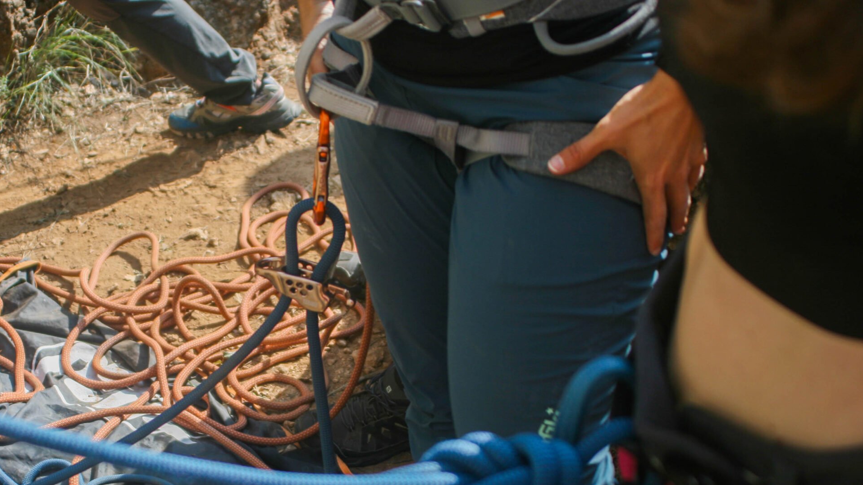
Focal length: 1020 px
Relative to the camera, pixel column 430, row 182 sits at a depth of 1.050 m.
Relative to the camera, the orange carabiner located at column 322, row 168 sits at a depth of 1.097 m.
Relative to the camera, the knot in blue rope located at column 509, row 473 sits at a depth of 0.762 m.
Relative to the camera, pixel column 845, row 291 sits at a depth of 0.594 m.
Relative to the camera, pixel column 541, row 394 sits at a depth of 0.960 m.
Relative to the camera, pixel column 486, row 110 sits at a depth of 0.952 m.
